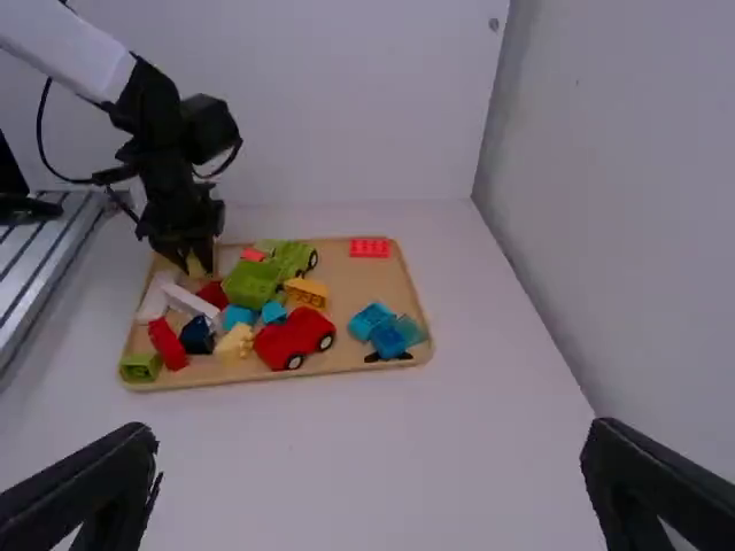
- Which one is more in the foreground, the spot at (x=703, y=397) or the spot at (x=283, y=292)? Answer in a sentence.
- Between the spot at (x=283, y=292) and the spot at (x=703, y=397), the nearer to the camera turns out to be the spot at (x=703, y=397).
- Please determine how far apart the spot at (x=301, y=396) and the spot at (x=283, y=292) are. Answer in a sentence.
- A string stretched from the spot at (x=301, y=396) to the spot at (x=283, y=292) would measure 162 millimetres.
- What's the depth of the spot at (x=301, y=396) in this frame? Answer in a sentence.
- The spot at (x=301, y=396) appears at a camera distance of 516 millimetres.
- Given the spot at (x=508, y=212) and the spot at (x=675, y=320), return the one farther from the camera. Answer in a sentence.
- Checking the spot at (x=508, y=212) against the spot at (x=675, y=320), the farther from the camera turns out to be the spot at (x=508, y=212).
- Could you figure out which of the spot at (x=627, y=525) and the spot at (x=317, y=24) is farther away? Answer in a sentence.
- Out of the spot at (x=627, y=525) and the spot at (x=317, y=24), the one further from the camera is the spot at (x=317, y=24).
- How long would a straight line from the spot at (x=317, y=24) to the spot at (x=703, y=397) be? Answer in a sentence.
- The distance from the spot at (x=317, y=24) to the spot at (x=703, y=397) is 664 millimetres.
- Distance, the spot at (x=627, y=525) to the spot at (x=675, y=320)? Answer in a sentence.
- The distance of the spot at (x=627, y=525) from the spot at (x=675, y=320) is about 430 millimetres.
